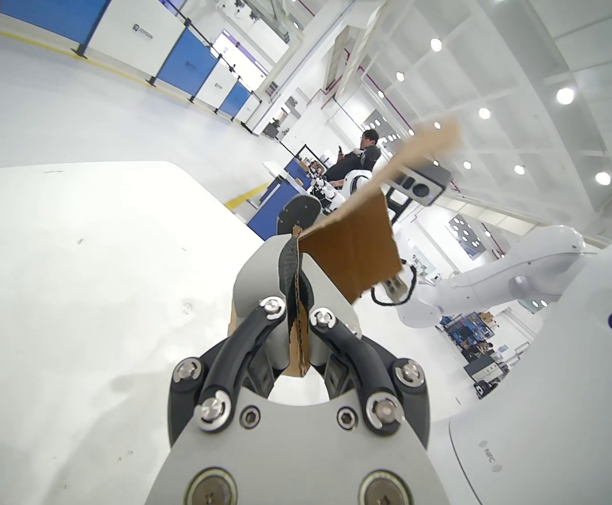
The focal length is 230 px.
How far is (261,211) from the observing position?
4.002ft

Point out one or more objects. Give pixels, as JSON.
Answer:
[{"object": "sheet", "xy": [354, 258]}]

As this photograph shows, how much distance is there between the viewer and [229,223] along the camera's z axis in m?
0.64

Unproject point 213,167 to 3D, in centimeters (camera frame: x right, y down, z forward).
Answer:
(-108.9, -118.1, 293.7)

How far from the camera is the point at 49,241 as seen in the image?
25.7 centimetres

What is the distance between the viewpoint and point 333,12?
426.2 centimetres

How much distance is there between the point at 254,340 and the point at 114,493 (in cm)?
22.2

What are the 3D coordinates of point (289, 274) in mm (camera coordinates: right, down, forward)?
(-4, 8, 115)

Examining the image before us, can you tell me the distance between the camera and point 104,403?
19.8 centimetres

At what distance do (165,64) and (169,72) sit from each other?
0.454 feet

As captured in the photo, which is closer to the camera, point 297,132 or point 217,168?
point 217,168

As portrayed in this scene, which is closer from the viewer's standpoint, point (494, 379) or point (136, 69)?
point (136, 69)

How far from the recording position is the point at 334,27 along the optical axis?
171.10 inches

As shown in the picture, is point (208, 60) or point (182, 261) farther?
point (208, 60)

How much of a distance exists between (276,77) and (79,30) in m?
3.91

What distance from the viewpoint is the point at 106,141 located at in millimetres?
1630

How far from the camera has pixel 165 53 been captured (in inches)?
120.41

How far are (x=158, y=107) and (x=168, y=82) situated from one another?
3.258ft
